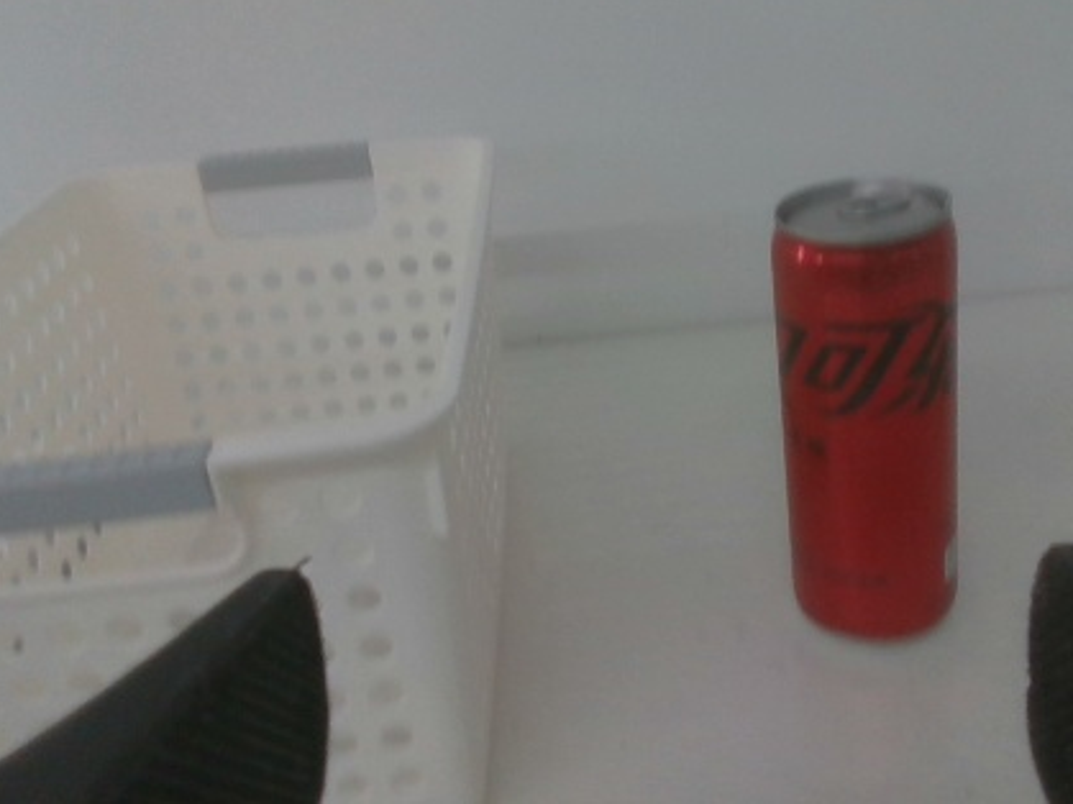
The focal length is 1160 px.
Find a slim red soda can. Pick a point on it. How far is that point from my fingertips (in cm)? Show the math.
Where the fingertips would meet: pixel (689, 627), depth ≈ 11.9 cm
Slim red soda can: pixel (864, 229), depth ≈ 31.8 cm
Forward = object depth - fingertip depth = 31.8 - 11.9 = 19.9 cm
Right of the fingertips ≈ 5.4 cm
Down from the fingertips ≈ -6.2 cm
Straight-line distance = sqrt(forward^2 + right^2 + down^2) = sqrt(19.9^2 + 5.4^2 + (-6.2)^2) = 21.5 cm
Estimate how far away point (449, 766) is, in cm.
33.0
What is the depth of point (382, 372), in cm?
53.8
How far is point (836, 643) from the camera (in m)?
0.403
